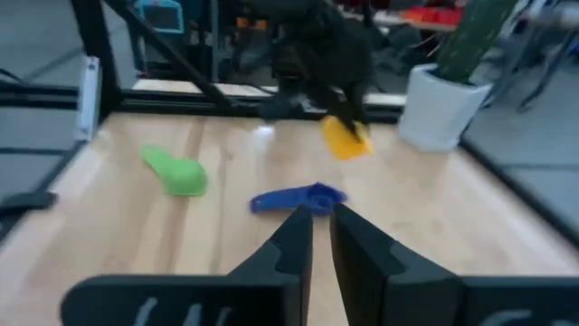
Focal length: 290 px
lateral correction for the yellow cup (millimetres; positive means left): -59
the yellow cup forward separation from the fingertips along the tool axis (millimetres): 252
